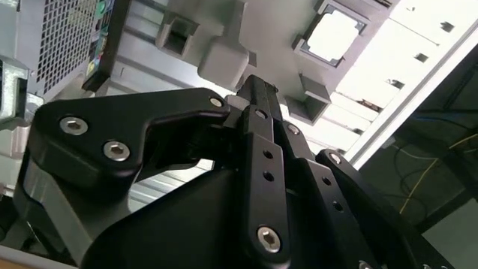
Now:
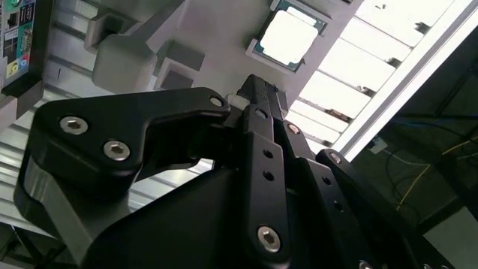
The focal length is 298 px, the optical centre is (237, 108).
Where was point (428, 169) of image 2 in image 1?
[435, 163]
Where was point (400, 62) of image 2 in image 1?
[426, 57]
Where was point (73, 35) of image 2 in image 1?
[139, 37]
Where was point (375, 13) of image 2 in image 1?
[406, 15]
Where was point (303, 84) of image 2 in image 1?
[340, 78]
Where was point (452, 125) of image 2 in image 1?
[459, 120]
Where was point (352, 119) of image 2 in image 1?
[381, 109]
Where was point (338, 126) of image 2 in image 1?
[369, 115]
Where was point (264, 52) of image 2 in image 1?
[310, 50]
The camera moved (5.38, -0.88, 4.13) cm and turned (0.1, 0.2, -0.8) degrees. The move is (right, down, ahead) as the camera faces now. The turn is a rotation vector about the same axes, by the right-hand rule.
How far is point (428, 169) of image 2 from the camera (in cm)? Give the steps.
Same point in image 1: (435, 163)
Lens distortion: small
Without the rotation = (435, 163) rotated by (-0.1, -0.2, 0.8) degrees = (433, 166)
Parallax in x = 433 - 428 = 5 px, too small to triangulate
Depth ≈ 142.8 cm
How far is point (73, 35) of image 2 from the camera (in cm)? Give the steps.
Same point in image 1: (139, 37)
Lens distortion: small
Without the rotation = (139, 37) rotated by (-0.1, -0.2, 0.8) degrees = (139, 36)
Parallax in x = 139 - 73 = 66 px
Pixels from centre = 139 - 237 = -98 px
Depth = (focal length × move right - pixels from centre × move ahead) / parallax = (298 × 5.38 - (-98) × 4.13) / 66 = (1603.24 - (-404.74)) / 66 = 2007.98 / 66 = 30.4 cm
